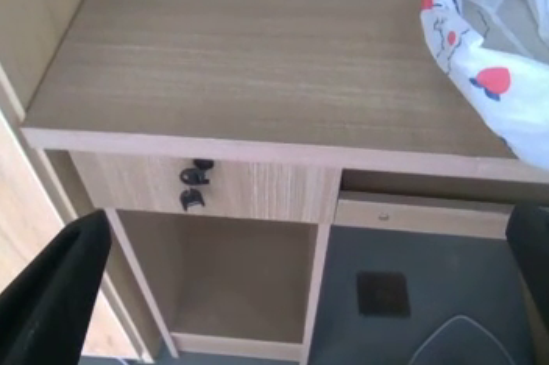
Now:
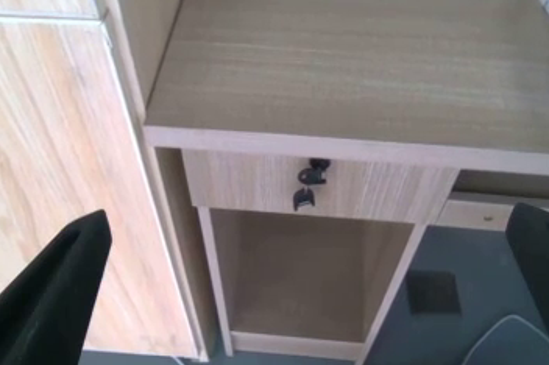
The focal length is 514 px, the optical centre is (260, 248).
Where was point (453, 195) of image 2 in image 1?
[342, 195]
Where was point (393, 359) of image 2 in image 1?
[340, 360]
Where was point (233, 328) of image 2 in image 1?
[173, 329]
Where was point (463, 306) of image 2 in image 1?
[412, 306]
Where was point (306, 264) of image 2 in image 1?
[249, 265]
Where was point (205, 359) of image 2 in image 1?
[149, 360]
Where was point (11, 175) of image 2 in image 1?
out of view
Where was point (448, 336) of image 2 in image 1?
[394, 336]
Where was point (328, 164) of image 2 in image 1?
[212, 165]
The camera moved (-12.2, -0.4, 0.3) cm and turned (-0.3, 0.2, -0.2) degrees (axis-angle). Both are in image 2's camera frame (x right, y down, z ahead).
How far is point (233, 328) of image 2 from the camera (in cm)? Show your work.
Match in image 1: (173, 329)
Lens distortion: small
With the camera's turn undone = (173, 329) rotated by (0.3, -0.2, 0.2) degrees = (171, 326)
Shift in x = 171 - 233 = -62 px
Pixels from centre = 171 - 260 = -89 px
Depth = (focal length * move right - pixels from centre * move ahead) / shift = (514 * (-12.2) - (-89) * 0.3) / (-62) = (-6270.8 - (-26.7)) / (-62) = -6244.1 / (-62) = 100.7 cm
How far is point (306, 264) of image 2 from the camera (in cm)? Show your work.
Match in image 1: (249, 265)
Lens distortion: small
With the camera's turn undone = (249, 265) rotated by (0.3, -0.2, 0.2) degrees = (247, 262)
Shift in x = 247 - 306 = -59 px
Pixels from centre = 247 - 260 = -13 px
Depth = (focal length * move right - pixels from centre * move ahead) / shift = (514 * (-12.2) - (-13) * 0.3) / (-59) = (-6270.8 - (-3.9)) / (-59) = -6266.9 / (-59) = 106.2 cm
